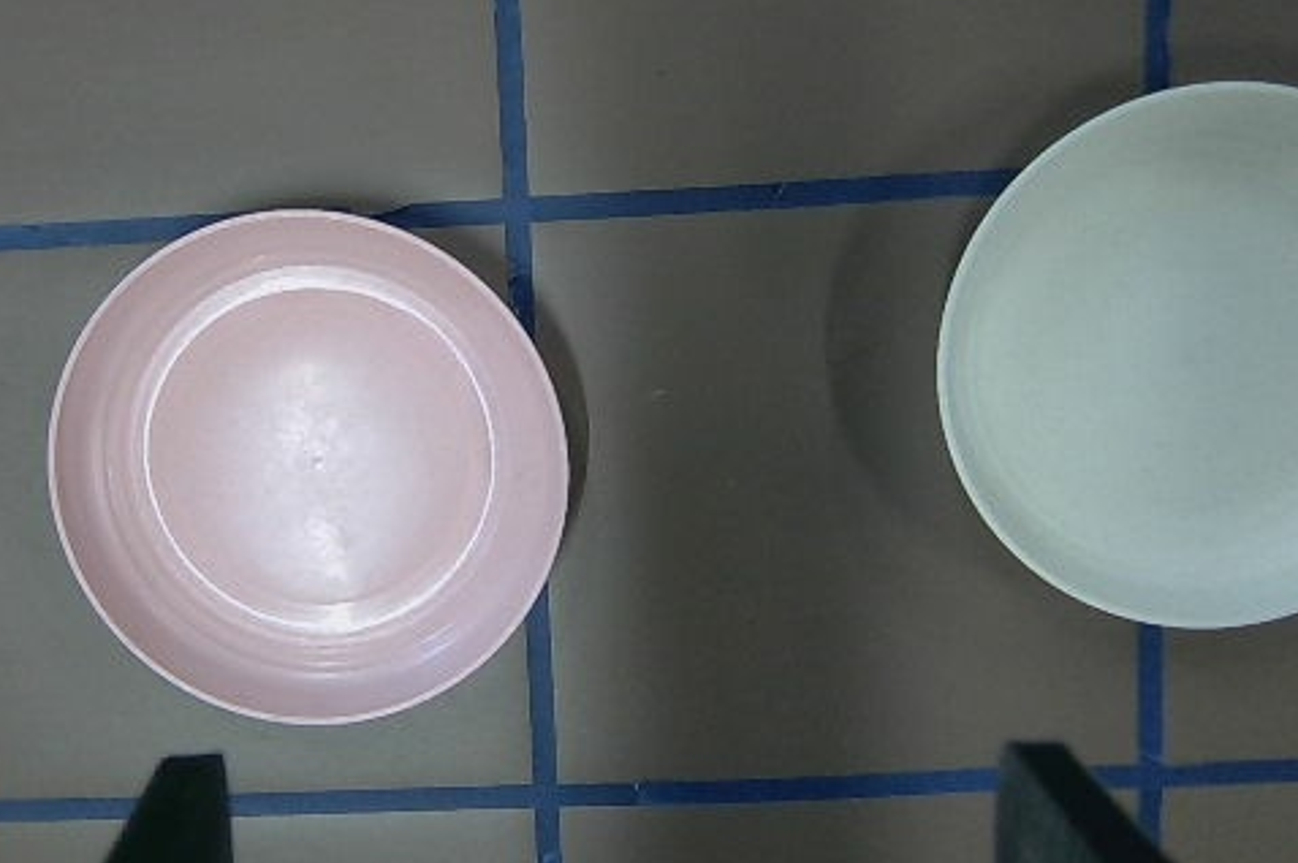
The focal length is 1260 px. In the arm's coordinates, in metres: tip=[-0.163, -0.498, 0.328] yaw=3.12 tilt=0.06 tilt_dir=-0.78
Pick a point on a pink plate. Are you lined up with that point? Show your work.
Pink plate: at (310, 435)
Going straight down, the gripper lands at: (583, 407)
Gap right in the image ≈ -0.110 m
Gap up in the image ≈ -0.009 m
Image right, in the arm's axes = (cos(yaw), sin(yaw)) = (cos(3.12), sin(3.12)) = (-1.000, 0.022)
Image up, in the arm's axes = (-sin(yaw), cos(yaw)) = (-0.022, -1.000)
Move = gap right * image right + gap up * image up = -0.110 * (-1.000, 0.022) + (-0.009) * (-0.022, -1.000) = (0.110, 0.007) m
New position = tip + move = (-0.163, -0.498) + (0.110, 0.007) = (-0.053, -0.491) m
Length of the move = sqrt(0.110^2 + 0.007^2) = 0.110 m
Lined up (within 0.02 m)? 0.110 >= 0.02, so no
